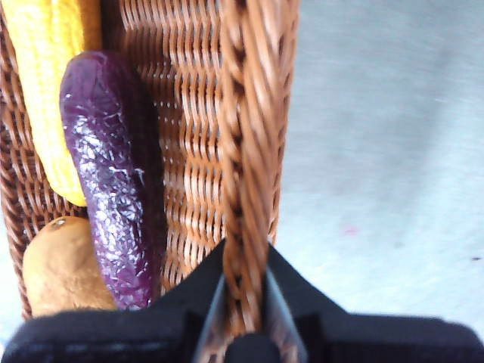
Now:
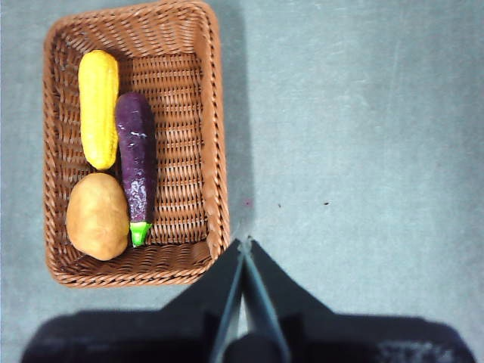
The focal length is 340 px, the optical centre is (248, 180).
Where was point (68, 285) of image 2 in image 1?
hidden
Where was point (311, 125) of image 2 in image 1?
[482, 135]
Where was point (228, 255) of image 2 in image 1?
on the gripper
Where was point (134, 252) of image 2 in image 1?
hidden
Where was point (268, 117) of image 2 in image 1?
[410, 111]
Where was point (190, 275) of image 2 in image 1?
hidden
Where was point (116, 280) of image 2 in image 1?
hidden
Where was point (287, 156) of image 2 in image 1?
[428, 178]
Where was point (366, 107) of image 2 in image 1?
out of view
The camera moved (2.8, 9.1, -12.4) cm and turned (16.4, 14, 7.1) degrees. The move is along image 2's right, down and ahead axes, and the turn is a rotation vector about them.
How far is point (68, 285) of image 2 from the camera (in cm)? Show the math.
In image 1: hidden, so can't triangulate
Depth by eye ~ 35.0 cm
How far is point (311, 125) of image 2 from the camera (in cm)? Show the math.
In image 1: (482, 135)
Lens distortion: small
Without the rotation = (482, 135) rotated by (-16.4, -14, -7.1) degrees = (374, 212)
Shift in y = 212 - 125 = 87 px
Pixels from centre = 212 - 180 = 32 px
Depth = (focal length * move down - pixels from centre * move ahead) / shift = (340 * 9.1 - 32 * (-12.4)) / 87 = (3094 - (-396.8)) / 87 = 3490.8 / 87 = 40.1 cm
